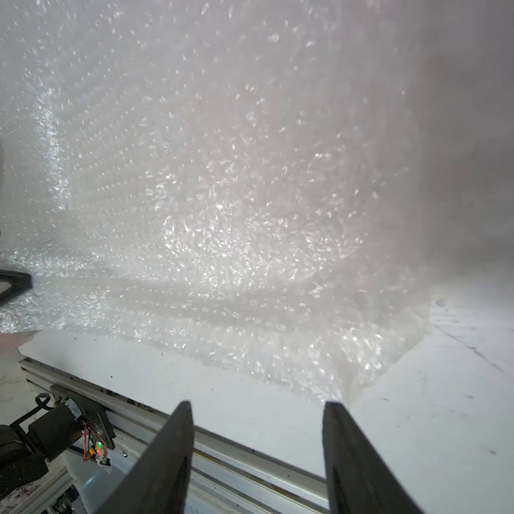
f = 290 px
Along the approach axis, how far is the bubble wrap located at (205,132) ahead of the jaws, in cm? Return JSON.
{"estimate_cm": 11.3}
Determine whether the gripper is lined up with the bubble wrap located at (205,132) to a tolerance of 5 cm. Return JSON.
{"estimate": false}
